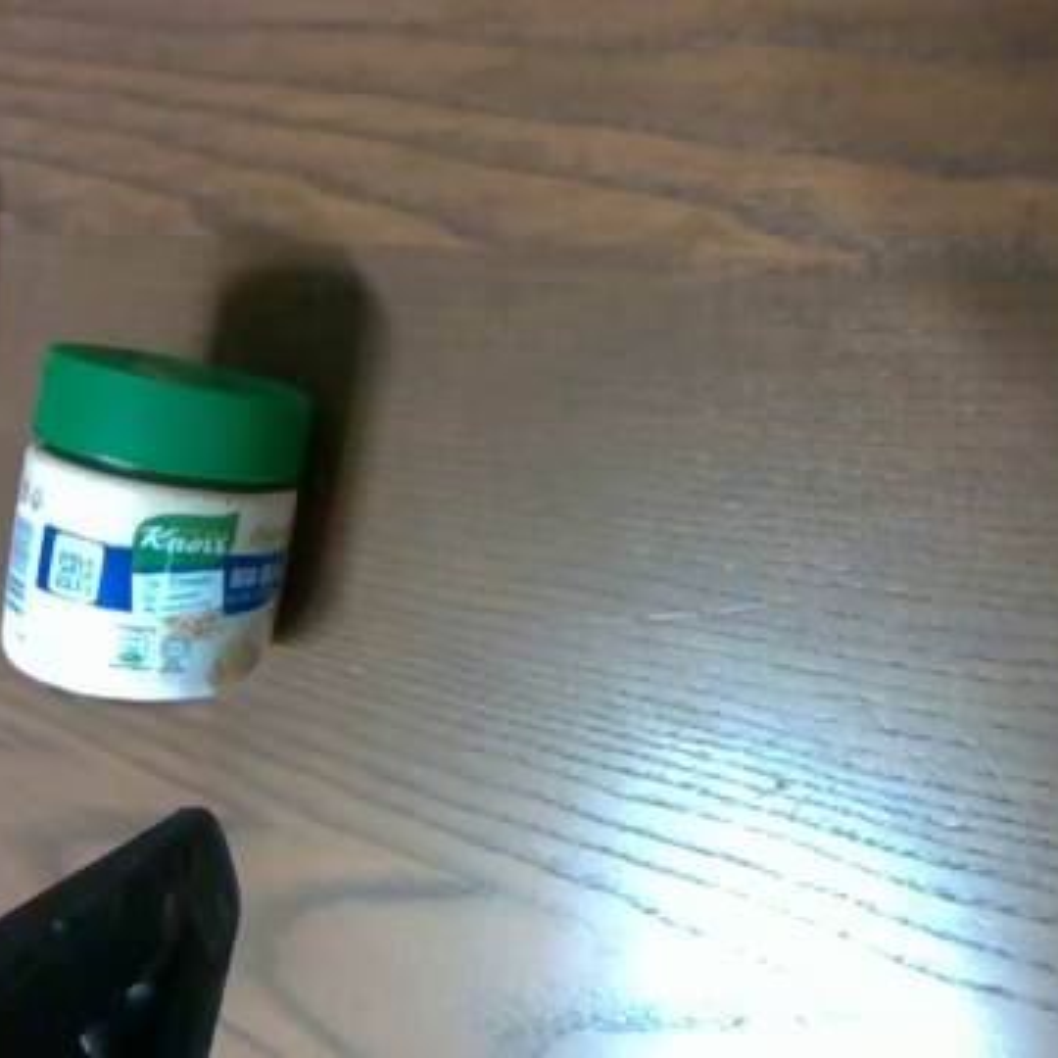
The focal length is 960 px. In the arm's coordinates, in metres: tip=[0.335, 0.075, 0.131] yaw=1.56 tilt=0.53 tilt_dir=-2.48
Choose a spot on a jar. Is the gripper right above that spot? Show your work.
Jar: at (154, 518)
Going straight down, the gripper lands at: (873, 661)
Error right in the image ≈ -0.164 m
Error up in the image ≈ 0.033 m
Image right, in the arm's axes = (cos(yaw), sin(yaw)) = (cos(1.56), sin(1.56)) = (0.011, 1.000)
Image up, in the arm's axes = (-sin(yaw), cos(yaw)) = (-1.000, 0.011)
Move = error right · image right + error up · image up = -0.164 · (0.011, 1.000) + 0.033 · (-1.000, 0.011) = (-0.035, -0.164) m
Goal = tip + move = (0.335, 0.075) + (-0.035, -0.164) = (0.300, -0.089) m
Length of the move = √((-0.035)² + (-0.164)²) = 0.168 m
Lined up (within 0.02 m)? 0.168 ≥ 0.02, so no
